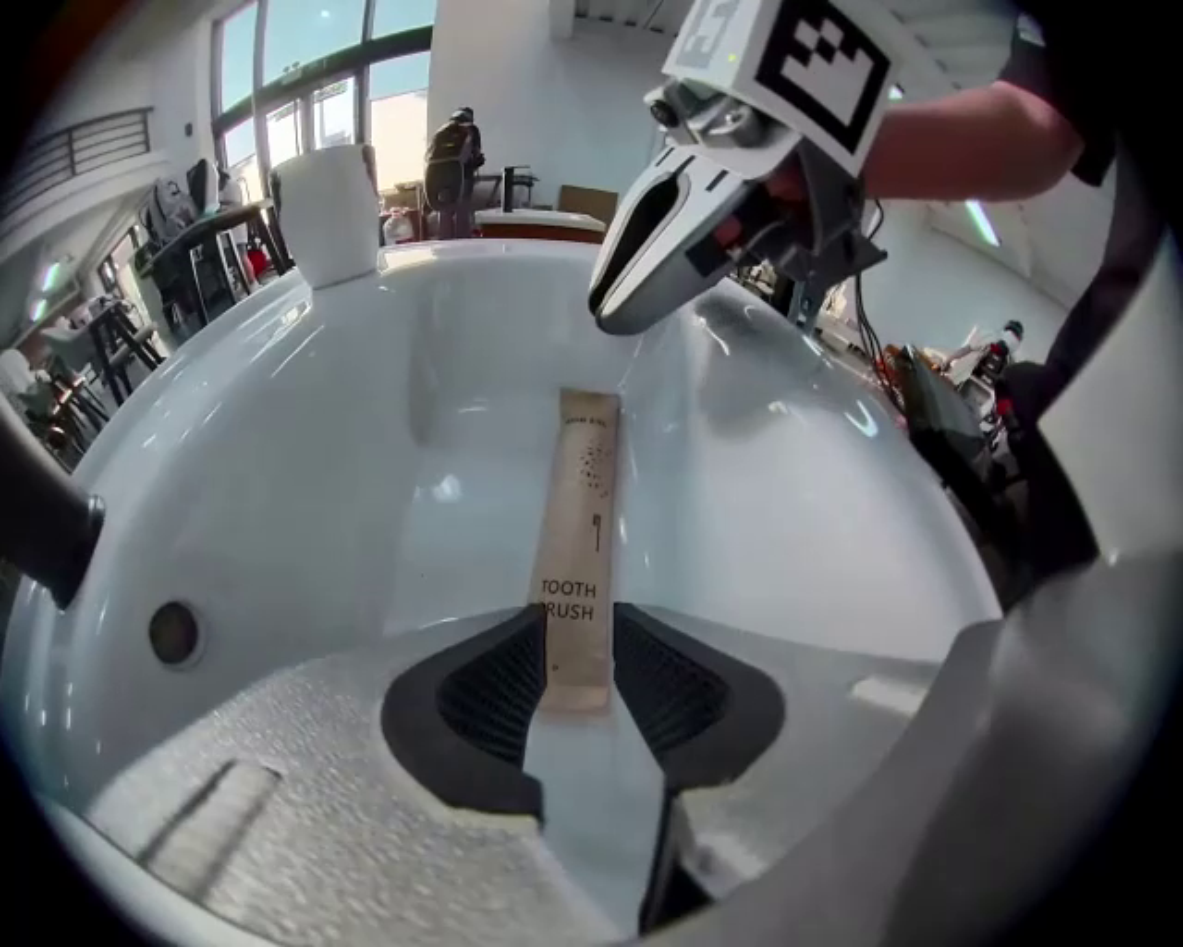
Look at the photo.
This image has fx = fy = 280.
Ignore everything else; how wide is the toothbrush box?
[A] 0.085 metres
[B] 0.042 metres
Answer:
[B]
